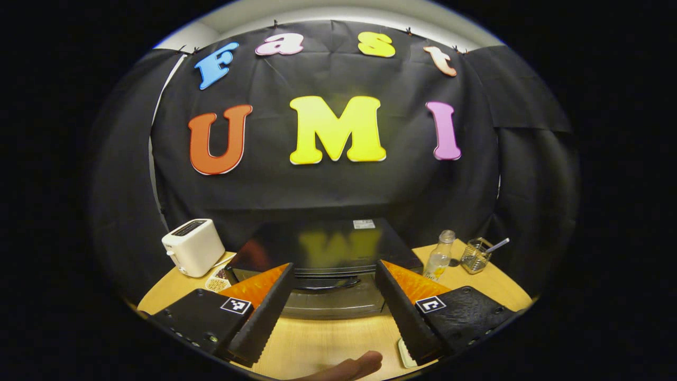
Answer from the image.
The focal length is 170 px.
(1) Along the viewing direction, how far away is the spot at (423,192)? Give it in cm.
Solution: 58.3 centimeters
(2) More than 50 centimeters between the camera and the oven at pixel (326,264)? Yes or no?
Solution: no
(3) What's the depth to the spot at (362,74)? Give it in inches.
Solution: 20.3 inches
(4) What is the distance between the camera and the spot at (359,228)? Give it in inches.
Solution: 14.2 inches
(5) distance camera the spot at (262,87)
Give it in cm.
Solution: 48.3 centimeters
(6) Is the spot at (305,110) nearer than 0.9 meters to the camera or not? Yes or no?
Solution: yes
